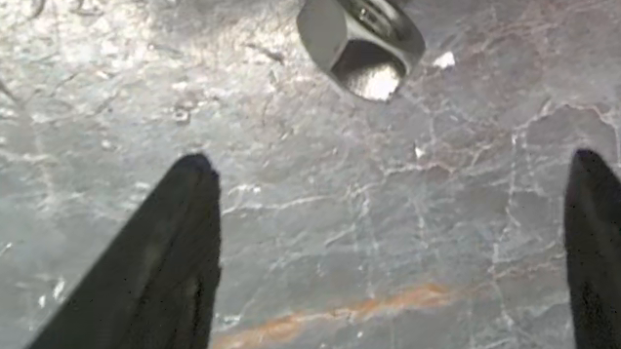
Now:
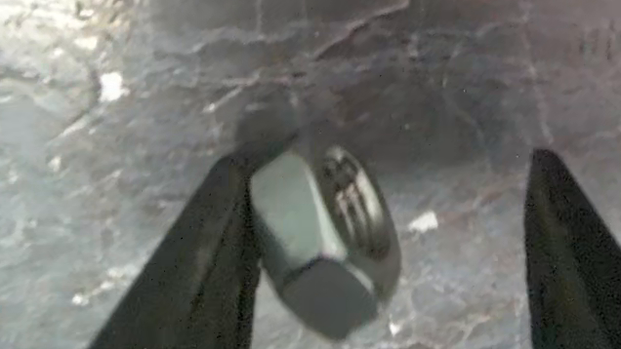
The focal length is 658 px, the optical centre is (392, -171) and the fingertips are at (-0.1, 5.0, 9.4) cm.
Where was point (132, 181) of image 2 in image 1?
[228, 16]
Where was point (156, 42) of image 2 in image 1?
out of view
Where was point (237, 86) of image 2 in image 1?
out of view
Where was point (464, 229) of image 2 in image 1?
[474, 68]
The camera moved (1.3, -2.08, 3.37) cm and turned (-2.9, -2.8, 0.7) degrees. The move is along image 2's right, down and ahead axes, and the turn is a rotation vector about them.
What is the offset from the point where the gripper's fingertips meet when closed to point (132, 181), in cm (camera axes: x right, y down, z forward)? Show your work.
Match in image 1: (228, 16)
Lens distortion: small
Without the rotation = (228, 16) rotated by (2.9, 2.8, -0.7) degrees = (266, -20)
Shift in y = -20 − 181 = -201 px
Pixels from centre = -20 − (-171) = 151 px
Depth = (focal length × move down − pixels from centre × move ahead) / shift = (658 × (-2.08) − 151 × 3.37) / (-201) = (-1368.64 − 508.87) / (-201) = -1877.51 / (-201) = 9.3 cm
Right of the camera ≈ -3.7 cm
Down from the camera ≈ 4.7 cm
Offset = (right, down, depth) − fingertips = (-3.7, 4.7, 9.3) − (-0.1, 5.0, 9.4) = (-3.6, -0.3, -0.1) cm
Between the fingers? maybe
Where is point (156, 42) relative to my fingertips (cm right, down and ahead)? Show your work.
Match in image 1: out of view, so can't triangulate
Depth ≈ 9.1 cm
Right of the camera ≈ -3.3 cm
Down from the camera ≈ 2.8 cm
Offset = (right, down, depth) − fingertips = (-3.3, 2.8, 9.1) − (-0.1, 5.0, 9.4) = (-3.2, -2.2, -0.3) cm
Between the fingers? no
